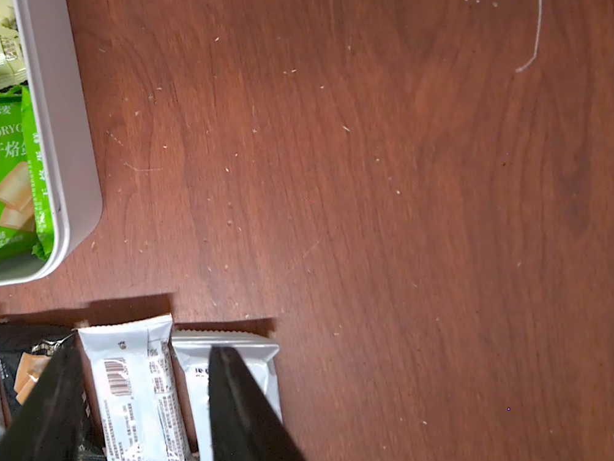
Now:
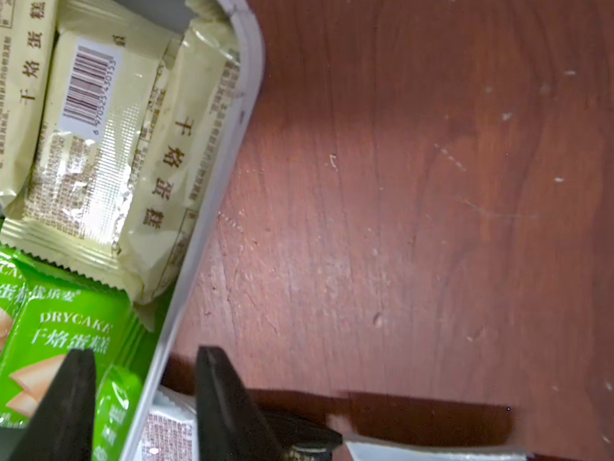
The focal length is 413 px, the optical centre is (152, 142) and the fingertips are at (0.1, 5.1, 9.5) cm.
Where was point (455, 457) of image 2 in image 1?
[136, 329]
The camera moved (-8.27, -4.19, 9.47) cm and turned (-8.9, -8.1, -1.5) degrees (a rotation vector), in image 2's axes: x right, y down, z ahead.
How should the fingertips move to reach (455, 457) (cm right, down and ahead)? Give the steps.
Same point in image 1: (136, 329)
Lens distortion: small
Corrected for the turn = (136, 329) rotated by (8.9, 8.1, 1.5) degrees = (190, 257)
Shift in x = 190 - 455 = -265 px
Pixels from centre = 190 - 152 = 38 px
Depth = (focal length * move right - pixels from centre * move ahead) / shift = (413 * (-8.27) - 38 * 9.47) / (-265) = (-3415.51 - 359.86) / (-265) = -3775.37 / (-265) = 14.2 cm
Right of the camera: about 10.5 cm
Down from the camera: about 10.1 cm
Offset = (right, down, depth) - fingertips = (10.5, 10.1, 14.2) - (0.1, 5.1, 9.5) = (10.4, 5.0, 4.7) cm
If I closed now, would that point be between the fingertips? no
